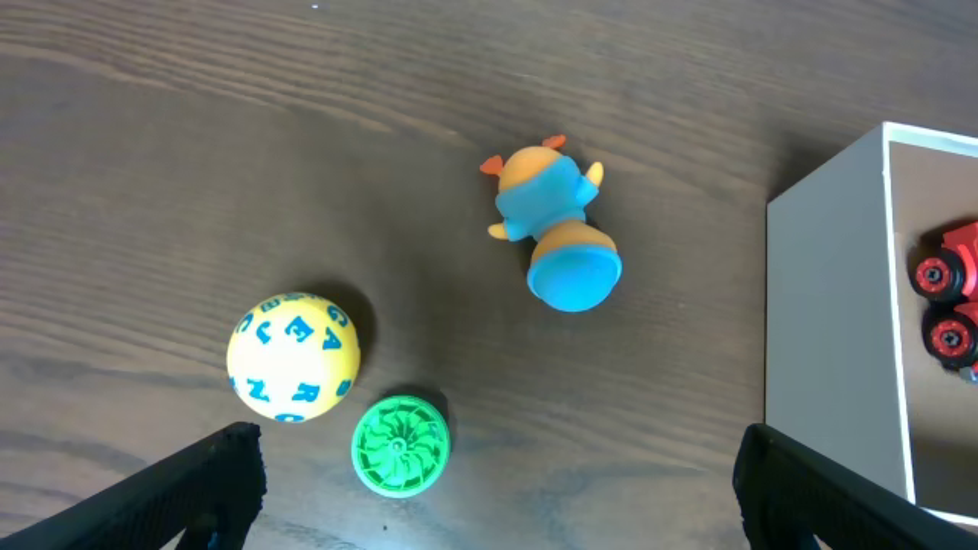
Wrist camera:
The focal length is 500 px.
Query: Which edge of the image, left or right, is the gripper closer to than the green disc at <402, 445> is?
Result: right
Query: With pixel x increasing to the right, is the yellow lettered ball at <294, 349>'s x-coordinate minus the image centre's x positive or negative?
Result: negative
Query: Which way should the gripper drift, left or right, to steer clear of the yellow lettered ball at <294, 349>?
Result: right
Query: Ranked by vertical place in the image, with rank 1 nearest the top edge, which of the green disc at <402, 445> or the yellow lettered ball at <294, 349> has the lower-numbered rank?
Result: the yellow lettered ball
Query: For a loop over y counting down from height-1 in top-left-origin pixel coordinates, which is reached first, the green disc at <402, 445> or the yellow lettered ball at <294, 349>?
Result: the green disc
